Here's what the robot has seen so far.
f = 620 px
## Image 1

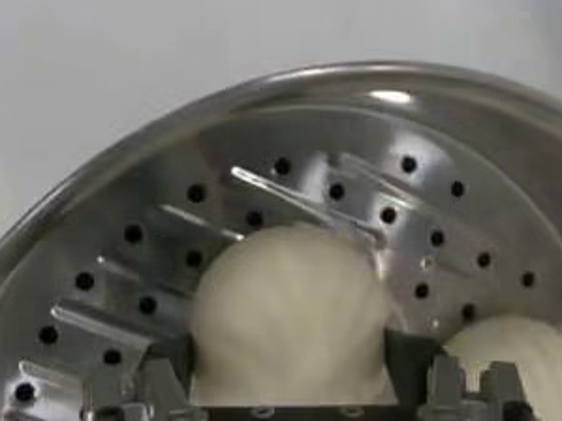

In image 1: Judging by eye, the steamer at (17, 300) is 213 mm from the camera.
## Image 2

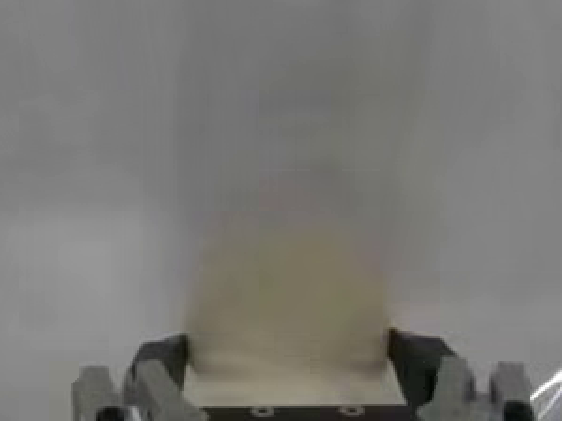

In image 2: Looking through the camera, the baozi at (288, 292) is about 230 mm away.
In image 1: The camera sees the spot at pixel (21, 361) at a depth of 218 mm.
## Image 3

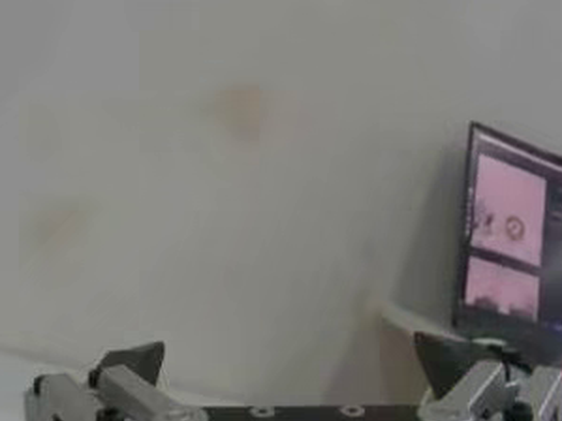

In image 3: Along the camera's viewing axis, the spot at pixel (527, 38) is 837 mm out.
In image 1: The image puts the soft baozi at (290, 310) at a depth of 229 mm.
